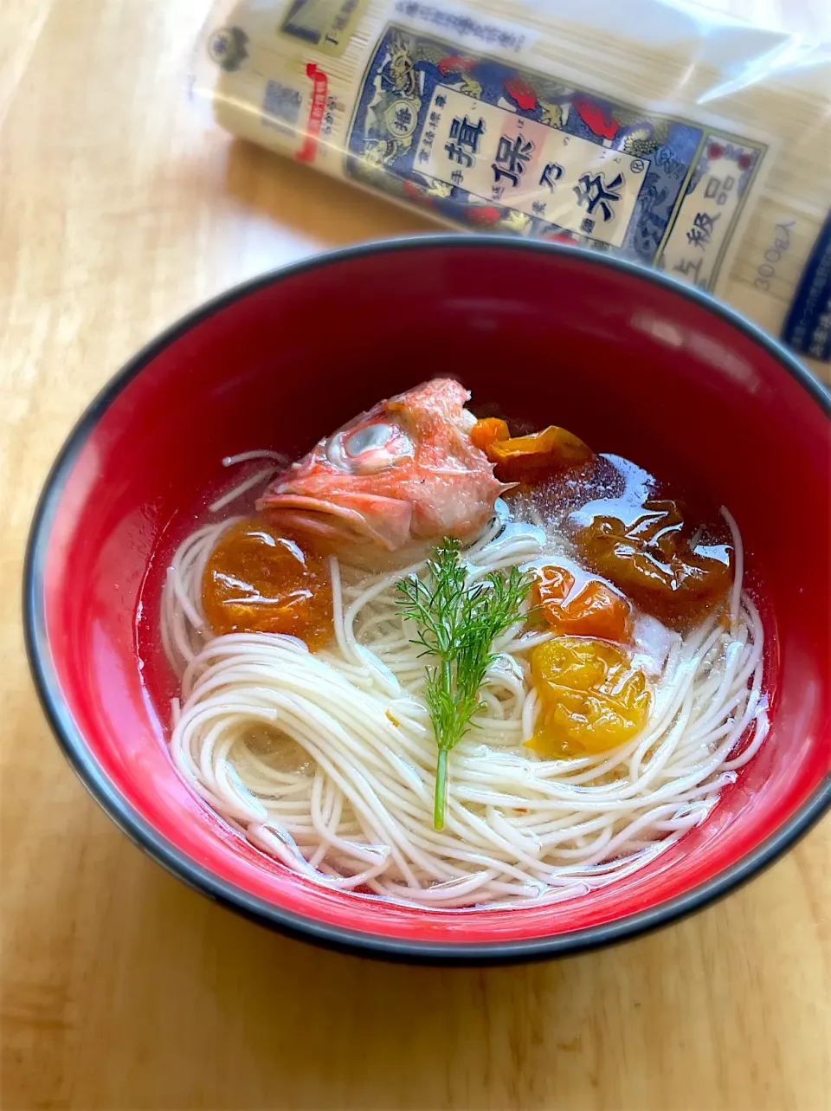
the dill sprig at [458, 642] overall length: 7.0 centimeters
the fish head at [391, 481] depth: 33.3 centimeters
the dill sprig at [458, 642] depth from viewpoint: 31.9 centimeters
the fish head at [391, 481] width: 3.9 centimeters
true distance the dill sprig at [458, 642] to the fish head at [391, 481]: 4.5 centimeters
